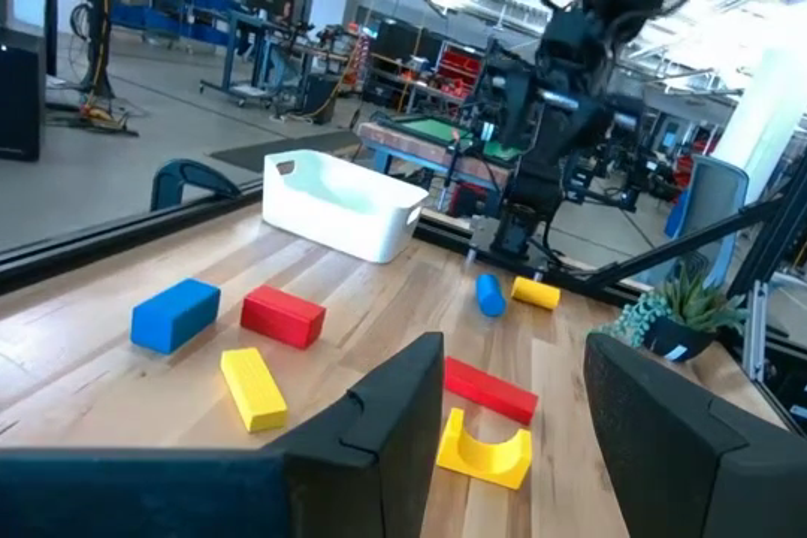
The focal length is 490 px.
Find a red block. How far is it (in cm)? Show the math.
Position in the image: (281, 316)
Edges: (244, 301), (320, 331)
Size in the image = √((320 − 244)² + (331 − 301)²) = 82 px
Real size ≈ 6.7 cm
Distance from the camera = focal length × real size / size in the image = 490 × 6.7 / 82 = 40.0 cm
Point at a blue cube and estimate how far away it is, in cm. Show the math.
Position in the image: (171, 319)
Edges: (162, 291), (188, 338)
Size in the image = √((188 − 162)² + (338 − 291)²) = 54 px
Real size ≈ 4.1 cm
Distance from the camera = focal length × real size / size in the image = 490 × 4.1 / 54 = 37.2 cm
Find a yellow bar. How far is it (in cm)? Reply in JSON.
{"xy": [260, 404], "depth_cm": 31.8}
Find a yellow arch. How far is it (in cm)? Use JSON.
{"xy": [496, 464], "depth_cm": 34.2}
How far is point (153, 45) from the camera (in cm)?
493.4
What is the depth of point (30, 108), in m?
2.56
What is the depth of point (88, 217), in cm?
227.4
